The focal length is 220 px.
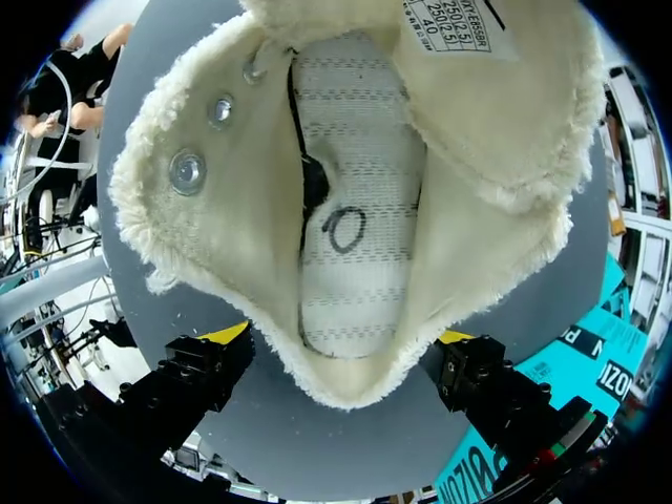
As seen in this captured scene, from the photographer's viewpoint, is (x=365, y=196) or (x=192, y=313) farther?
(x=192, y=313)

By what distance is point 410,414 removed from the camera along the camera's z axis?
0.541 feet

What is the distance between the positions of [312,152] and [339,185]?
0.078 ft

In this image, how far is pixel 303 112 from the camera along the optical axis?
0.372 ft

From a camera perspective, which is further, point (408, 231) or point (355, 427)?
point (355, 427)

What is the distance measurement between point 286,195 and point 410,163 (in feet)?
0.235

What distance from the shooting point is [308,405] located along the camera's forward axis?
0.516ft

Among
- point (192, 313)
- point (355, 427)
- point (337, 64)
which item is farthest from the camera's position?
point (355, 427)

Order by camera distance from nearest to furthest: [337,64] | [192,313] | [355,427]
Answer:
[337,64] → [192,313] → [355,427]

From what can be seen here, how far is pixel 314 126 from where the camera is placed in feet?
0.376

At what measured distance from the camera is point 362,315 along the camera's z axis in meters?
0.129

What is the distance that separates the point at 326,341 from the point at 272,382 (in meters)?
0.069

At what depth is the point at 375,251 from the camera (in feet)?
0.400

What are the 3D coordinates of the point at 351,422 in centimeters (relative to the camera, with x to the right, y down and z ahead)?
(1.3, 16.4, 16.4)

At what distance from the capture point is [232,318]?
0.139 metres

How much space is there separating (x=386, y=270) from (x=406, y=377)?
0.101 m

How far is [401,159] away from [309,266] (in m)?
0.080

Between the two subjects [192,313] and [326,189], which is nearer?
[326,189]

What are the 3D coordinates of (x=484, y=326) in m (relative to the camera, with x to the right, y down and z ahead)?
(0.122, 0.064, 0.147)

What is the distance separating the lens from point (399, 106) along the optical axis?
112mm

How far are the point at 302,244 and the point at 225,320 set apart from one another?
8.4cm

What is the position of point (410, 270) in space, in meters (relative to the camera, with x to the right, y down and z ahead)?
(0.042, 0.012, 0.124)

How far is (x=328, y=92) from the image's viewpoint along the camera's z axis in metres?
0.113
